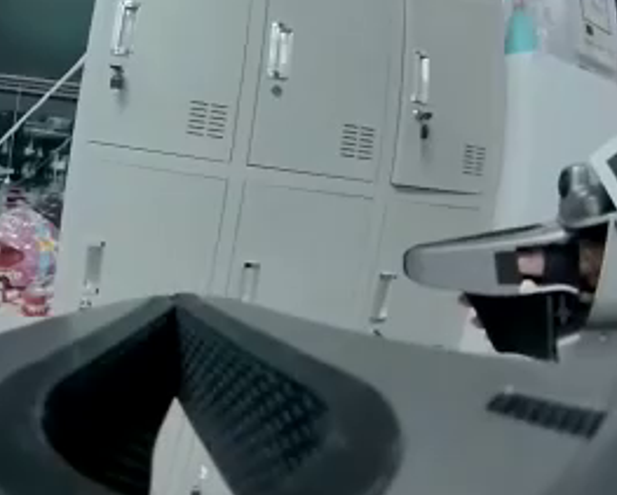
Query: Is point (29, 34) at less than 30in from the camera? (yes/no)
Result: No
Query: How far away does point (381, 195) sit from the point where this was shot in inches?
Result: 29.3in
Query: I want to know how far point (148, 1) is from the camera. Use inches.
Result: 18.6in
Query: Find the depth of point (22, 5). Use inches.
Result: 35.8in
Query: point (463, 219) further from lens than point (207, 26)
(yes/no)
Result: Yes
